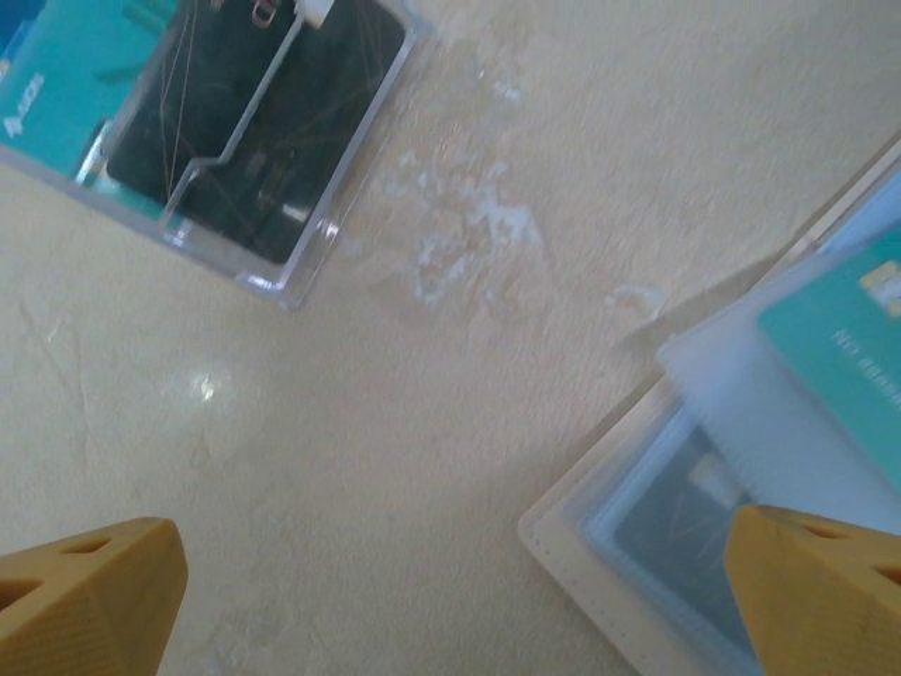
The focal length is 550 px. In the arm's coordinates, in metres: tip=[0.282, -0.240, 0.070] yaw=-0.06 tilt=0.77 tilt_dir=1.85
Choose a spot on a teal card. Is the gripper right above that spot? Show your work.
Teal card: pixel (836, 330)
Where the gripper would land: (513, 516)
Error right in the image ≈ 0.076 m
Error up in the image ≈ 0.041 m
Image right, in the arm's axes = (cos(yaw), sin(yaw)) = (cos(-0.06), sin(-0.06)) = (0.998, -0.060)
Image up, in the arm's axes = (-sin(yaw), cos(yaw)) = (0.060, 0.998)
Move = error right * image right + error up * image up = 0.076 * (0.998, -0.060) + 0.041 * (0.060, 0.998) = (0.078, 0.036) m
Goal = tip + move = (0.282, -0.240) + (0.078, 0.036) = (0.360, -0.204) m
Length of the move = sqrt(0.078^2 + 0.036^2) = 0.086 m
Lined up (within 0.02 m)? 0.086 >= 0.02, so no
